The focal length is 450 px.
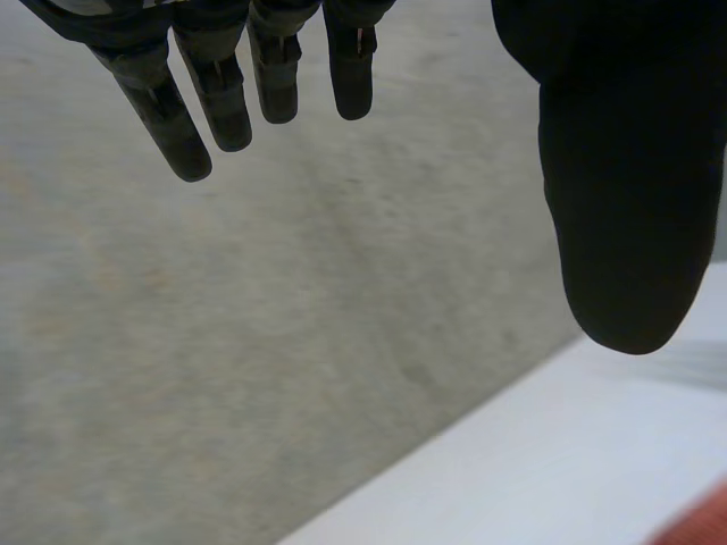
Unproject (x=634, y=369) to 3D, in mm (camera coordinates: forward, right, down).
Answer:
(622, 379, 131)

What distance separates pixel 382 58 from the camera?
739 mm

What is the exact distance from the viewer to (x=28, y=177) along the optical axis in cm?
57.9

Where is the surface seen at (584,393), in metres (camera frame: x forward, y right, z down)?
(0.627, 0.311, 0.166)

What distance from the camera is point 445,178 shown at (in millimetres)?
757

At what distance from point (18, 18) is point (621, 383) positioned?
943mm

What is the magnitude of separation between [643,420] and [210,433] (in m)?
0.552

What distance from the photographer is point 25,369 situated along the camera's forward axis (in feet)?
1.848

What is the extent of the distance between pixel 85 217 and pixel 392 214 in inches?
17.33

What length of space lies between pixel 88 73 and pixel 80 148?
0.106m

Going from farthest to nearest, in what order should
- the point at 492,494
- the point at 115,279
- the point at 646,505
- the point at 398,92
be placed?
1. the point at 398,92
2. the point at 115,279
3. the point at 492,494
4. the point at 646,505

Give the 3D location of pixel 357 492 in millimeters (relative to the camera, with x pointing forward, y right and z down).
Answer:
(661, -11, 322)

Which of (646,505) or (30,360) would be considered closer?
(646,505)

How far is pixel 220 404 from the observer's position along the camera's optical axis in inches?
24.65

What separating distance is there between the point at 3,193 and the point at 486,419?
0.741 meters

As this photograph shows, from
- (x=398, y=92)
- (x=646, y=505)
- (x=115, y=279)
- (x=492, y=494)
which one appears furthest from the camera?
(x=398, y=92)

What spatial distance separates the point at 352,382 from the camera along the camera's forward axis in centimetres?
68.3

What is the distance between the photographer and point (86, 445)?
57.5cm

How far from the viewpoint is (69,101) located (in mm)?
599

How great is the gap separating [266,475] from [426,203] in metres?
0.486

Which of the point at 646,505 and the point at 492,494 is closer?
the point at 646,505

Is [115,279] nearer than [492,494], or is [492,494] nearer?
[492,494]

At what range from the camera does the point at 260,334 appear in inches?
25.55
